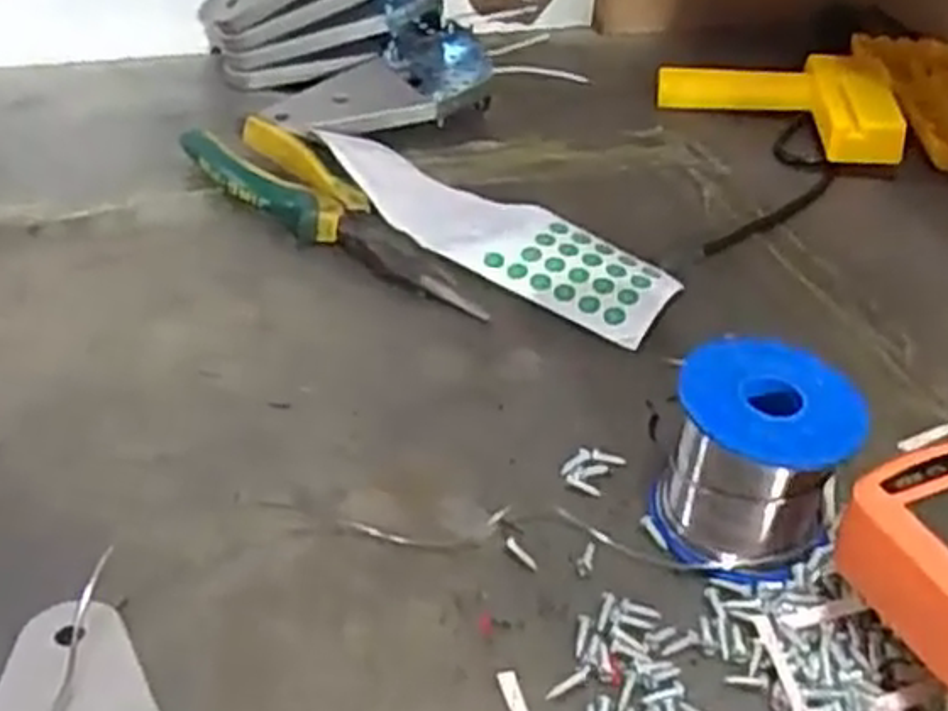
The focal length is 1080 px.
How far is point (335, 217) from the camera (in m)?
0.517
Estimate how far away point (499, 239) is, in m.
0.524
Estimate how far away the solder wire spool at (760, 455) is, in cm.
38.5
